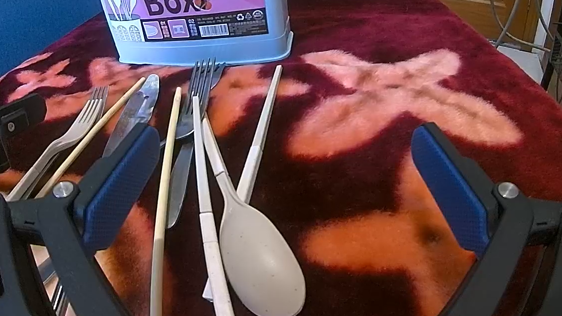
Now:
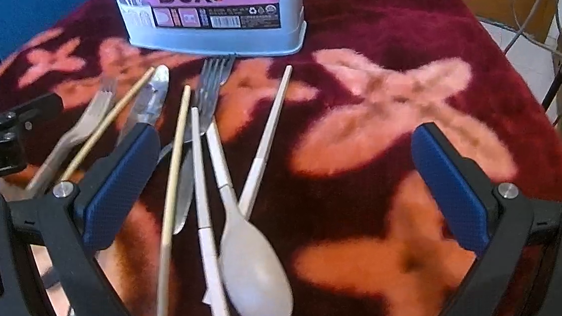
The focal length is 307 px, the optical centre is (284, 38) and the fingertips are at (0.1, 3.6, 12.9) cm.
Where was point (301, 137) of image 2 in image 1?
[296, 125]
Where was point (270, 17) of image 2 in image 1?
[257, 23]
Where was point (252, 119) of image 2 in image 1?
[245, 114]
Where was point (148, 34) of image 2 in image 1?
[137, 49]
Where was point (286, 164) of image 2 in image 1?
[283, 150]
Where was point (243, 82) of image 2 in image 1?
[233, 84]
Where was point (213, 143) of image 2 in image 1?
[207, 137]
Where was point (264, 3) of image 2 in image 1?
[251, 8]
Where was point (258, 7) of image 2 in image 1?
[245, 13]
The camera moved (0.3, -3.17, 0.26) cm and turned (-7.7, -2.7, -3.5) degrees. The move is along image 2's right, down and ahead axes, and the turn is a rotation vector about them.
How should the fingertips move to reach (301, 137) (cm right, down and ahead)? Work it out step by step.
Same point in image 1: (296, 125)
Lens distortion: small
Corrected for the turn = (296, 125) rotated by (7.7, 2.7, 3.5) degrees = (306, 83)
Shift in y = 83 - 137 = -54 px
Pixels from centre = 83 - 38 = 45 px
Depth = (focal length · move down - pixels from centre · move ahead) / shift = (307 · (-3.17) - 45 · 0.26) / (-54) = (-973.19 - 11.7) / (-54) = -984.89 / (-54) = 18.2 cm
Right of the camera ≈ 1.0 cm
Down from the camera ≈ 6.1 cm
From the fingertips = (right, down, depth) - fingertips = (1.0, 6.1, 18.2) - (0.1, 3.6, 12.9) = (0.9, 2.5, 5.3) cm
Between the fingers? no
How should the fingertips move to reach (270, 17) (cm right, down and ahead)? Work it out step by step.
Same point in image 1: (257, 23)
Lens distortion: small
Corrected for the turn = (257, 23) rotated by (7.7, 2.7, 3.5) degrees = (273, -20)
Shift in y = -20 - 17 = -37 px
Pixels from centre = -20 - 38 = -58 px
Depth = (focal length · move down - pixels from centre · move ahead) / shift = (307 · (-3.17) - (-58) · 0.26) / (-37) = (-973.19 - (-15.08)) / (-37) = -958.11 / (-37) = 25.9 cm
Right of the camera = (x - centre x) · depth / focal length = (270 - 284) · 25.9 / 307 = -1.2 cm
Down from the camera = (y - centre y) · depth / focal length = (17 - 38) · 25.9 / 307 = -1.8 cm
From the fingertips = (right, down, depth) - fingertips = (-1.2, -1.8, 25.9) - (0.1, 3.6, 12.9) = (-1.3, -5.4, 13.0) cm
Between the fingers? no
